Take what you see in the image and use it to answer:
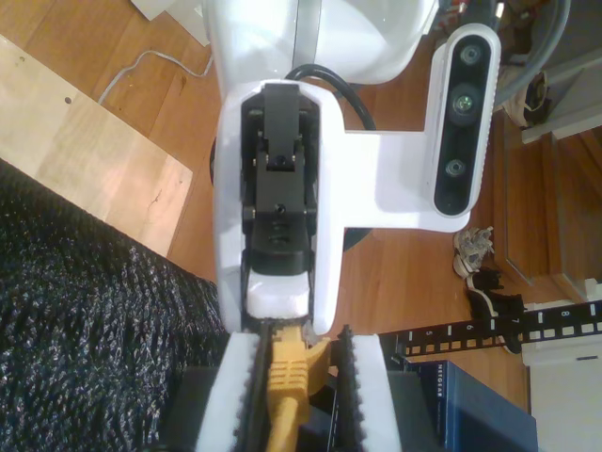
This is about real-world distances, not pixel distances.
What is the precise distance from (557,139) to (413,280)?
201.6cm

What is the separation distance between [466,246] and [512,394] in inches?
37.42

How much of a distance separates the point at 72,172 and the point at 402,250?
228.6cm

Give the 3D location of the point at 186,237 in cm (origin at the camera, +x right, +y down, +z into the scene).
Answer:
(-40.2, 4.6, 189.8)

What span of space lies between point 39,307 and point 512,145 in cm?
410.5

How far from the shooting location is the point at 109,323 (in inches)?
21.19

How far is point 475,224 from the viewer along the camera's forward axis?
3807 millimetres

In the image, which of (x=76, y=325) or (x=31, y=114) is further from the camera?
(x=31, y=114)

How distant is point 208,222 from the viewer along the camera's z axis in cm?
198.8

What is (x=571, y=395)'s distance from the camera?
12.043 ft

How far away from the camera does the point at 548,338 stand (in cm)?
51.7

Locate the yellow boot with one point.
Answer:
(287, 378)

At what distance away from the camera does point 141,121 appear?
186.0 centimetres

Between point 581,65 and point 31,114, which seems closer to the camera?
point 31,114

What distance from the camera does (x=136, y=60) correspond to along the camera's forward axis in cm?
188.9

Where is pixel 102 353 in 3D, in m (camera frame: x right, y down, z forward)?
(-0.188, 0.118, 0.527)

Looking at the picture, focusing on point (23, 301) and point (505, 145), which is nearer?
point (23, 301)

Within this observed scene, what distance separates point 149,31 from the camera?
196.1cm
